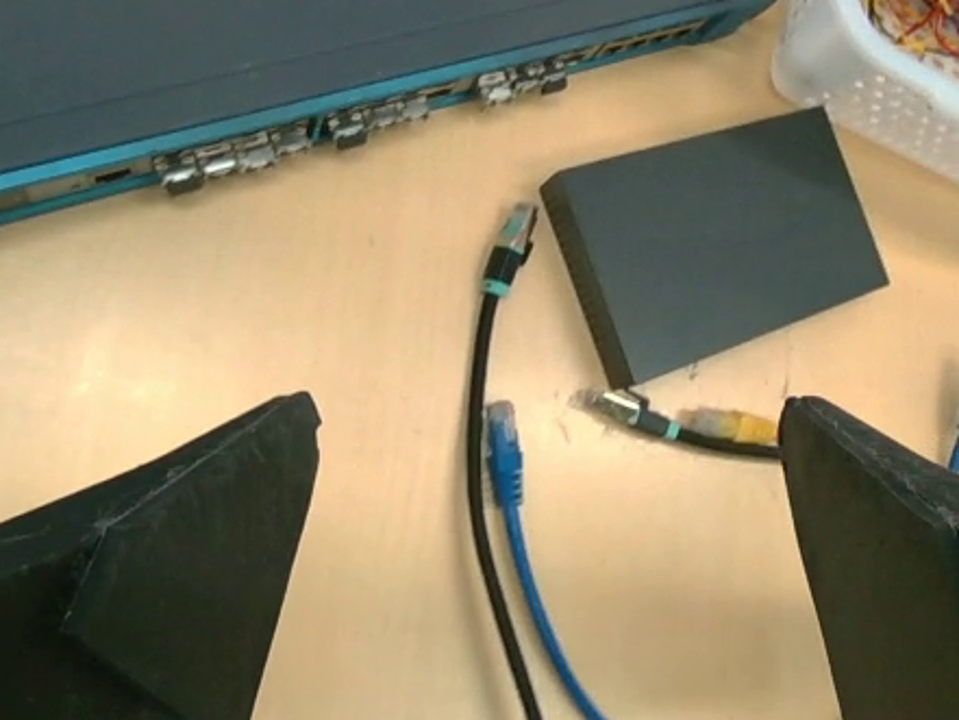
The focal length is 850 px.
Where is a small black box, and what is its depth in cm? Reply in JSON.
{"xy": [703, 242], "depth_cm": 39.0}
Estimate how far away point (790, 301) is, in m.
0.405
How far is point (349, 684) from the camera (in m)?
0.324
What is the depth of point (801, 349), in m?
0.432
